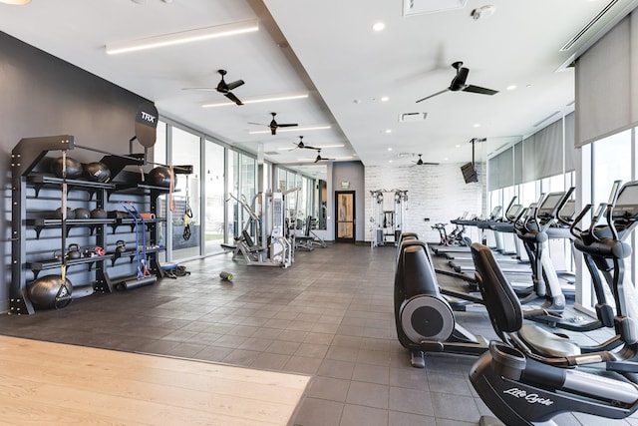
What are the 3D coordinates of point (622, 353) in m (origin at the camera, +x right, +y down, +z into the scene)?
(2.31, 1.07, 2.38)

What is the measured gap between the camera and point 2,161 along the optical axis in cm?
401

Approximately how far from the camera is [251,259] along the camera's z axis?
7828 mm

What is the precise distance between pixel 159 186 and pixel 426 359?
5284 millimetres

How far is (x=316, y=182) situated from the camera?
754 inches

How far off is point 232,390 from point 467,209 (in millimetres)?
11955

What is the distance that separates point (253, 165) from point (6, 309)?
27.2 ft

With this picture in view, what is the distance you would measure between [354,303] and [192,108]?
5.42 metres

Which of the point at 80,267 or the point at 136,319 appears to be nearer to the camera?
the point at 136,319

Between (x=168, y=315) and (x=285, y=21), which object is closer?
(x=285, y=21)

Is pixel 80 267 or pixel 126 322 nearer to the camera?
pixel 126 322

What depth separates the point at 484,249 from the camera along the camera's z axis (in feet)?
5.81

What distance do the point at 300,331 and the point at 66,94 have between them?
501cm

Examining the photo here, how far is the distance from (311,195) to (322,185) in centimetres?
166

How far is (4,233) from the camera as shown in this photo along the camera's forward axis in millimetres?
4023

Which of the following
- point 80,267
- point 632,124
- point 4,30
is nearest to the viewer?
point 632,124

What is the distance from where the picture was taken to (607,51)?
354 cm

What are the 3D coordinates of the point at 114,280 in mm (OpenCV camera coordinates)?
(-3562, 1179, 5449)

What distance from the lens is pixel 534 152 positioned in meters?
7.80

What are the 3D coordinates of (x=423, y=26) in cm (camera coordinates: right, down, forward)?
(113, -203, 341)

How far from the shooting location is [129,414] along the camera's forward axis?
200 cm

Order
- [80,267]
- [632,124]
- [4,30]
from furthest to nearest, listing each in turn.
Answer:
[80,267] → [4,30] → [632,124]

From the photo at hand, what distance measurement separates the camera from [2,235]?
13.1 feet
